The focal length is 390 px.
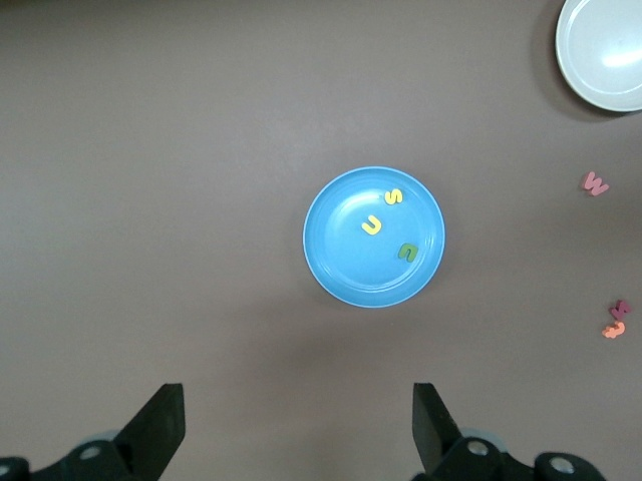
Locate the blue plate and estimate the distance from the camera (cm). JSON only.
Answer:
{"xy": [342, 261], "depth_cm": 55.9}

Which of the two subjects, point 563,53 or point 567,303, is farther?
point 567,303

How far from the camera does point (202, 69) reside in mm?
534

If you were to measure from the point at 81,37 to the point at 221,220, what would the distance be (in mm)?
313

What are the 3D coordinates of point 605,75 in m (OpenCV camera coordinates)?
(0.384, -0.232, 0.527)

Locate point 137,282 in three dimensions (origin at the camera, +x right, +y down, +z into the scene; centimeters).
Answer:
(-27.4, 5.5, 56.9)

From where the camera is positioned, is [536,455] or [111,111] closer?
[111,111]

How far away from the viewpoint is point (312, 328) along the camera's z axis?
0.58 meters

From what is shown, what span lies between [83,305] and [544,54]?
2.462 feet

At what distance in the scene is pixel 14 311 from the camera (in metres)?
0.57

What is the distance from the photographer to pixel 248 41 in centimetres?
53.0

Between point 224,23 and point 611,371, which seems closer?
point 224,23

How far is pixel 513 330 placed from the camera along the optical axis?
1.896 ft

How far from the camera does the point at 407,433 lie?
59.6 centimetres

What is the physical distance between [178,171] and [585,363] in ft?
2.19

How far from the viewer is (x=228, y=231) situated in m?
0.56

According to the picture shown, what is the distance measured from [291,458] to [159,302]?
1.031ft

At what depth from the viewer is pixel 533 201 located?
557mm
